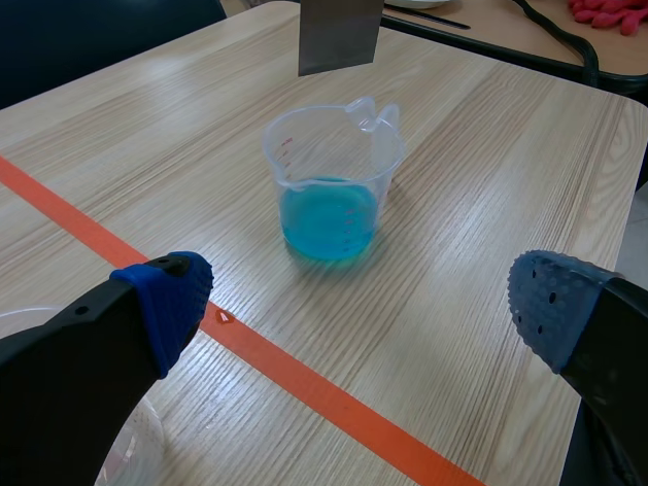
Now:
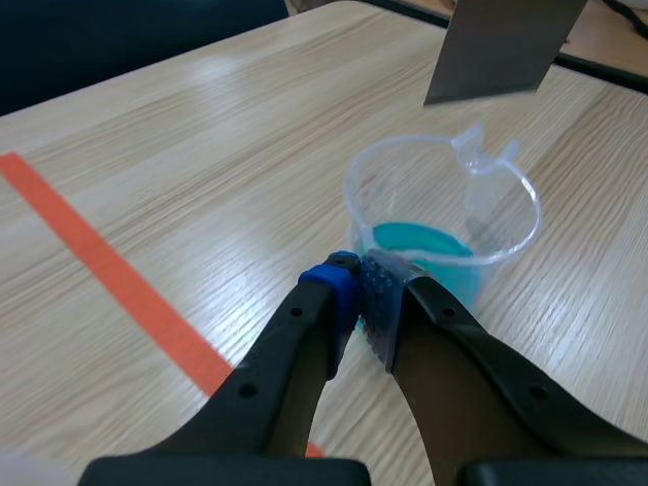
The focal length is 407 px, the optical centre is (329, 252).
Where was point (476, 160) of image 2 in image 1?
[366, 121]
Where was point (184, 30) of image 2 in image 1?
[131, 35]
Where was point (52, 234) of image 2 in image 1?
[36, 211]
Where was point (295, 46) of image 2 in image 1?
[232, 45]
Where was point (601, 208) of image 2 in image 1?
[483, 158]
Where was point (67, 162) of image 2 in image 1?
[40, 154]
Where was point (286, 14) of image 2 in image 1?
[224, 16]
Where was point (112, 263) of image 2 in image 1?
[91, 228]
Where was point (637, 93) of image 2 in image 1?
[521, 67]
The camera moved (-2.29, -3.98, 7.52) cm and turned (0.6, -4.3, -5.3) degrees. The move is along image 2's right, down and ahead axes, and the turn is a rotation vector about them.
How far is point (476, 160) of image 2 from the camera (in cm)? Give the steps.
Same point in image 1: (366, 121)
Lens distortion: small
Without the rotation = (366, 121) rotated by (-0.6, 4.3, 5.3) degrees = (409, 130)
Shift in x = 409 − 476 = -67 px
Pixels from centre = 409 − 329 = 80 px
Depth = (focal length × move right − pixels from centre × move ahead) / shift = (407 × (-2.29) − 80 × 7.52) / (-67) = (-932.03 − 601.6) / (-67) = -1533.63 / (-67) = 22.9 cm
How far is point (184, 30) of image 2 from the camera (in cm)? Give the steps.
Same point in image 1: (131, 35)
Lens distortion: small
Without the rotation = (131, 35) rotated by (-0.6, 4.3, 5.3) degrees = (188, 32)
Shift in x = 188 − 184 = 4 px, too small to triangulate
Estimated depth ≈ 50.7 cm
